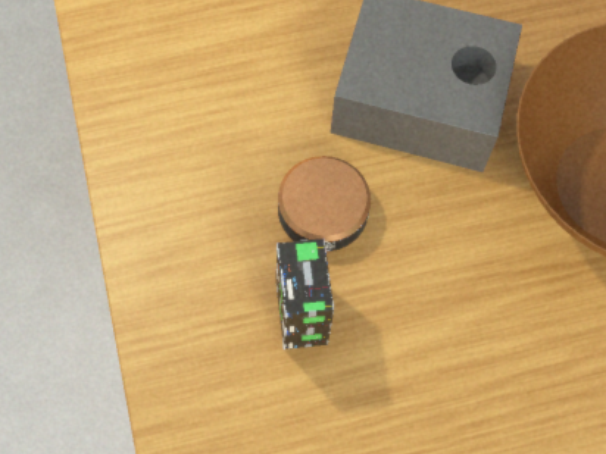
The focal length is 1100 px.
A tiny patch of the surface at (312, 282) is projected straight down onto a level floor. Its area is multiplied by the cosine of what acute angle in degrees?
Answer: 0
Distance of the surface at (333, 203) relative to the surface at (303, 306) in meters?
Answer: 0.14
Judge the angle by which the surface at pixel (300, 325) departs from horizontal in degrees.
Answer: 90
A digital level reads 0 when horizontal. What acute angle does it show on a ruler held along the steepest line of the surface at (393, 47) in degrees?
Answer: 0
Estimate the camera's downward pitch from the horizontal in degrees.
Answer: 68
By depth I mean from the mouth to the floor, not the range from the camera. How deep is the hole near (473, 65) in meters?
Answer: 0.04
